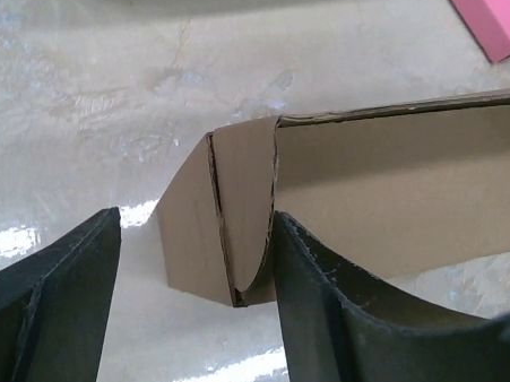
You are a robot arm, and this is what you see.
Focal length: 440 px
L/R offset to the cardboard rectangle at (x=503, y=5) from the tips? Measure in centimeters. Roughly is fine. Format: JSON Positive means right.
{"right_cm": 29}
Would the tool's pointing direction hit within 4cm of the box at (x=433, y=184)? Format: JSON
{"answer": false}
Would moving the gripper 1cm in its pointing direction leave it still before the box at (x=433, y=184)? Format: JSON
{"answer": true}
